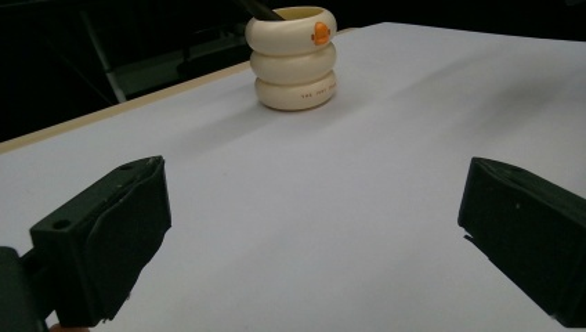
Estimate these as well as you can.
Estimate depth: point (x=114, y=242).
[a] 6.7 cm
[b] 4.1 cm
[a] 6.7 cm
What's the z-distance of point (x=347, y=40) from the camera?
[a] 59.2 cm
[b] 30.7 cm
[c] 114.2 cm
[a] 59.2 cm
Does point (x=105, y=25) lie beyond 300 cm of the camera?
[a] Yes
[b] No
[b] No
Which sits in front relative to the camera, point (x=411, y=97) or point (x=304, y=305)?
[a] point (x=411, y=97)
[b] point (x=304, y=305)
[b] point (x=304, y=305)
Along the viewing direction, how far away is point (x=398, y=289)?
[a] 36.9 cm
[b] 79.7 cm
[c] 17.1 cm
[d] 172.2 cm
[c] 17.1 cm
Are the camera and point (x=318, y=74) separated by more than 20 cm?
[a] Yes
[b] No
[a] Yes
